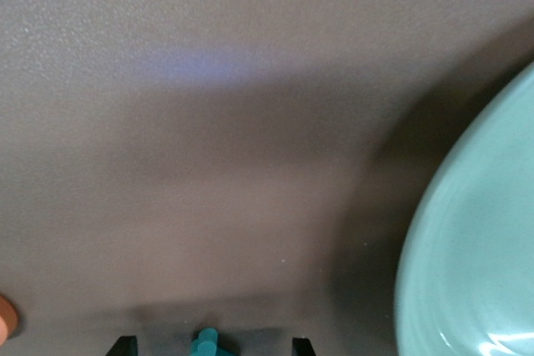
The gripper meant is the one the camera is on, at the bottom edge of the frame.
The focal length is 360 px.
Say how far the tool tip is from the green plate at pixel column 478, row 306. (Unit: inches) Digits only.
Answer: 4.5
